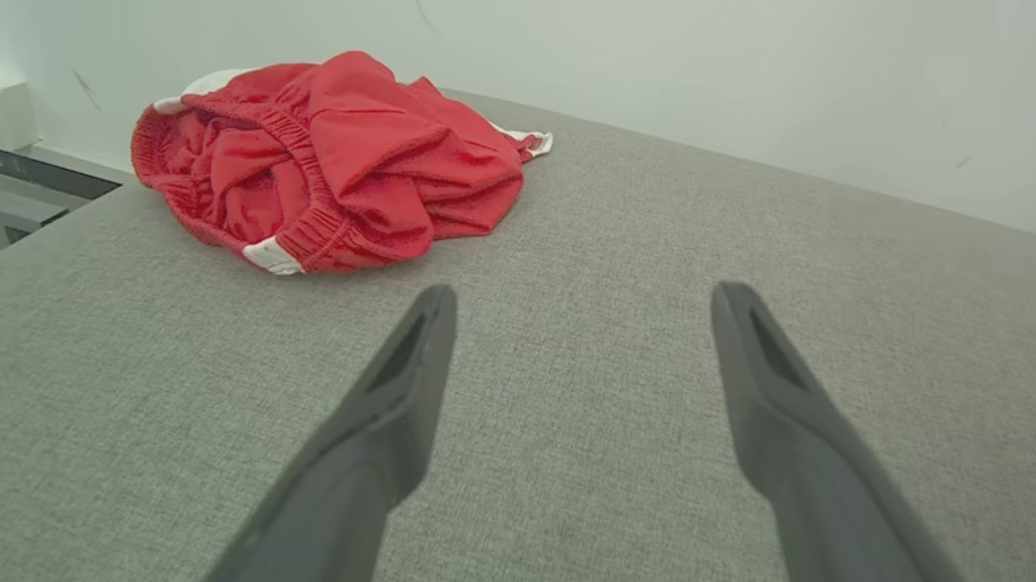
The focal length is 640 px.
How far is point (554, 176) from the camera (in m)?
0.40
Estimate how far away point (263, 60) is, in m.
0.71
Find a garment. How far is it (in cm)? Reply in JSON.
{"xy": [320, 168], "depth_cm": 30.4}
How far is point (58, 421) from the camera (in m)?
0.22
